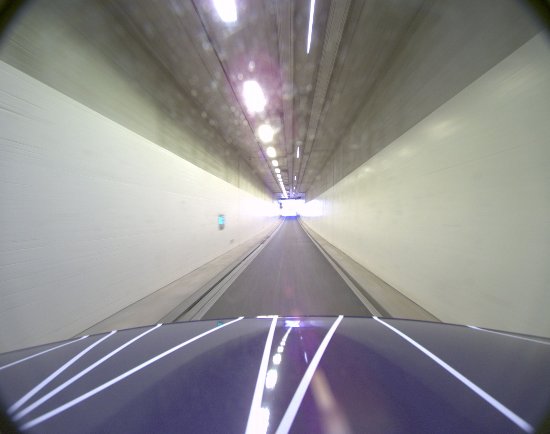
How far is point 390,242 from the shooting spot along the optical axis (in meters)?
3.99

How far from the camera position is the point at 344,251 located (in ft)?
25.0

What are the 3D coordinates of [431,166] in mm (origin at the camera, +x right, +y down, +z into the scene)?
(2286, -766, 2831)

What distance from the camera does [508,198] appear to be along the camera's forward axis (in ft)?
5.99

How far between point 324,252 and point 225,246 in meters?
4.31

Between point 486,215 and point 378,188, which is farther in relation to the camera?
point 378,188

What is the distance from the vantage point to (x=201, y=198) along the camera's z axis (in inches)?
237

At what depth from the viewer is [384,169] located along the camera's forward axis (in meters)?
4.30

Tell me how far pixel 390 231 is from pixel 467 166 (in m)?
1.95

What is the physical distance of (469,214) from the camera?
2233 millimetres

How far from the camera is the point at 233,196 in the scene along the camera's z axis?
30.4ft

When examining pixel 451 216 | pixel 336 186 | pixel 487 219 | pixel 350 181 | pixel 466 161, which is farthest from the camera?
pixel 336 186

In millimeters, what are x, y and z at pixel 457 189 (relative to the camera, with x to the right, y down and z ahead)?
(2250, -371, 2395)

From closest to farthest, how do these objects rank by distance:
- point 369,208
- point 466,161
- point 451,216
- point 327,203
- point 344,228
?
point 466,161, point 451,216, point 369,208, point 344,228, point 327,203

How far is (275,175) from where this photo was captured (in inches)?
621

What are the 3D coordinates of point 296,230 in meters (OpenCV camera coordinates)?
(2.11, 1.17, 19.56)

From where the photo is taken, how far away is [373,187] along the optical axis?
4891 millimetres

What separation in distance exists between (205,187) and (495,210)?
6.35m

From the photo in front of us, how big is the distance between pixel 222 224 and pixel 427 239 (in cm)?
650

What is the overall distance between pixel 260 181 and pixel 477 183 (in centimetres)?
1547

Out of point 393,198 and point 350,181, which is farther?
point 350,181

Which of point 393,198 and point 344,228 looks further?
point 344,228

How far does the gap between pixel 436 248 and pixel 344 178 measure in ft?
17.2
